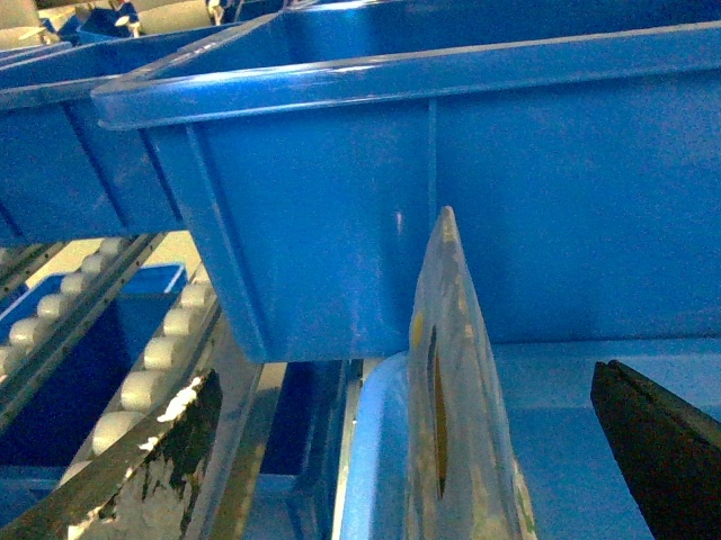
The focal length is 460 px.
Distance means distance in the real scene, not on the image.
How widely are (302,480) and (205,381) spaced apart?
446mm

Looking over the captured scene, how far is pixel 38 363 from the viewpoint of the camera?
0.394 metres

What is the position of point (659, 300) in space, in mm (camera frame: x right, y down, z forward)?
(157, 12, 245)

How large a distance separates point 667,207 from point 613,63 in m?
0.081

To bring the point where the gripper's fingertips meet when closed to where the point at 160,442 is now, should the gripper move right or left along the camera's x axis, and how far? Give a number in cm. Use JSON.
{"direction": "left", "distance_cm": 4.4}

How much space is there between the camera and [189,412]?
8.3 cm

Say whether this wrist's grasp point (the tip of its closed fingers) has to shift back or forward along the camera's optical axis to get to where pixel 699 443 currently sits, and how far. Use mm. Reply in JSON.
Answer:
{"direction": "back", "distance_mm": 27}

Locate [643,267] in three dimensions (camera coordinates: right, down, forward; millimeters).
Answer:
(141, -6, 232)

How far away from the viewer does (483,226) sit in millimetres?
218

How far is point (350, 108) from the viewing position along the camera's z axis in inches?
7.20

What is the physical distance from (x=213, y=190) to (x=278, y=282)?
61 millimetres

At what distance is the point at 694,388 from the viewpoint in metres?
0.248

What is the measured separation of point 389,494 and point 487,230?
132 mm

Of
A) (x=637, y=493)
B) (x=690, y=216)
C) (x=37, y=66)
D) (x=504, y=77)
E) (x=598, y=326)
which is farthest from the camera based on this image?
(x=37, y=66)

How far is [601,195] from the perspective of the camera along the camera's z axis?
0.679 feet

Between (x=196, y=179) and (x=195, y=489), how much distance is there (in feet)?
0.498

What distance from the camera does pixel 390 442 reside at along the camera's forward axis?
22.7cm

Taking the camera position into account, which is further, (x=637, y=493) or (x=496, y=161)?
(x=496, y=161)

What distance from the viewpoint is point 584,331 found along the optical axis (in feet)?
0.851

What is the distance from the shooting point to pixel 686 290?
240 millimetres

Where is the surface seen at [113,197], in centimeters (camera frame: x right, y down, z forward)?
(-26.5, -8.4, 46.1)

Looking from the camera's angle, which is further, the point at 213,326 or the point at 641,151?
the point at 213,326

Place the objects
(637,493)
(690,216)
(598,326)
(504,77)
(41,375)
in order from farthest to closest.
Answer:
(41,375), (598,326), (690,216), (504,77), (637,493)

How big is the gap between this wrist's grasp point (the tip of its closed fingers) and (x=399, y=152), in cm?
12.1

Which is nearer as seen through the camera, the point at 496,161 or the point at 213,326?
the point at 496,161

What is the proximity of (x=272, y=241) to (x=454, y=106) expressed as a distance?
0.108 meters

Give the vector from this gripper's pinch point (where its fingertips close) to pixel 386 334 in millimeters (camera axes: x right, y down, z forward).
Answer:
(0, 10, 163)
